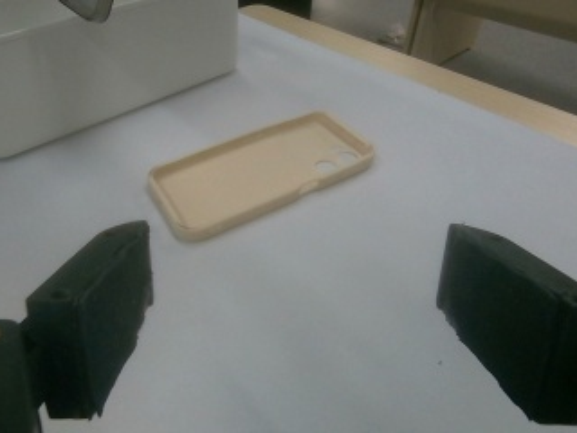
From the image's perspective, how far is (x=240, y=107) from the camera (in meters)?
0.378

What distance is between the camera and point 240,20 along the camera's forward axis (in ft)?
1.755

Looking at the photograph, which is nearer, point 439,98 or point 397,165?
point 397,165

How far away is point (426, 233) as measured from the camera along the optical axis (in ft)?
0.876

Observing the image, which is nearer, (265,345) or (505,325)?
(505,325)

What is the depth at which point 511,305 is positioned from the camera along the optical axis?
72 millimetres

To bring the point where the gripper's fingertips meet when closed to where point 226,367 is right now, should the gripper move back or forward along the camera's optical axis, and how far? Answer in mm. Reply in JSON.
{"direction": "forward", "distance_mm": 86}

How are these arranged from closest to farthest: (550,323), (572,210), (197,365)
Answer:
(550,323) → (197,365) → (572,210)

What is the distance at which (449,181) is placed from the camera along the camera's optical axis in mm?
305

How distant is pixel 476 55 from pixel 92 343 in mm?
2462

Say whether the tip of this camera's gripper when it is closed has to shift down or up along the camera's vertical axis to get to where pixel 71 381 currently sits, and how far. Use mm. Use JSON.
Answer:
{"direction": "down", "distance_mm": 22}

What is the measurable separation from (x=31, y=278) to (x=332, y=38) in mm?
487

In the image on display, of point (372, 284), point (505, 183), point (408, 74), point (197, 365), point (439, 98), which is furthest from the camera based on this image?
point (408, 74)

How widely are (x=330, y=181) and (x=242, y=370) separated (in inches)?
6.11

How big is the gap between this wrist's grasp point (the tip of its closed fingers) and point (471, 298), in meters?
0.049

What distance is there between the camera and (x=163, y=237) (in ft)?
0.851

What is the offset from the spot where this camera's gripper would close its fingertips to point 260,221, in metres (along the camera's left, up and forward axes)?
(0.020, 0.003, 0.159)

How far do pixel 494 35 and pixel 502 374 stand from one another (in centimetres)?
271.0

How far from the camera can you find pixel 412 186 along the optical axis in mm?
300

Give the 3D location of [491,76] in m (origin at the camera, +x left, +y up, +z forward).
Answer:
(-0.970, 0.672, 1.952)

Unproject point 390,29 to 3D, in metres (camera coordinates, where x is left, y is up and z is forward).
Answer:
(-0.562, 1.039, 2.220)

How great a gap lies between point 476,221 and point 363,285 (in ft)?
0.327

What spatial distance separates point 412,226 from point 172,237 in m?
0.162

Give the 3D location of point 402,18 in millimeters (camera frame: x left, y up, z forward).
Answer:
(-666, 1158, 2341)

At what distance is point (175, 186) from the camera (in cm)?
29.4

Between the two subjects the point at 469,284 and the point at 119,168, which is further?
the point at 119,168

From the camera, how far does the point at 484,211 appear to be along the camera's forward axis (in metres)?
0.281
